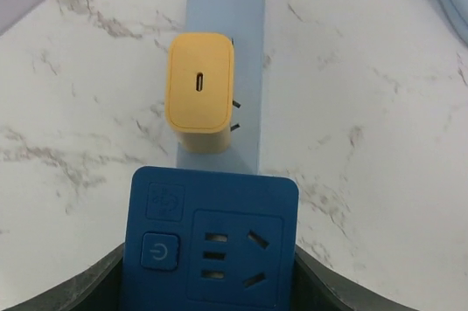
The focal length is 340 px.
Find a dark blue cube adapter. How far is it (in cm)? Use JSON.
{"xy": [210, 245], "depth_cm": 11.7}
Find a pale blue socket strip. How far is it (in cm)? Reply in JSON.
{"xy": [234, 14], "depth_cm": 21.4}
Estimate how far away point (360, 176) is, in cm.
20.2
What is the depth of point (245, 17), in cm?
21.4
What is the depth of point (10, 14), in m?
0.222
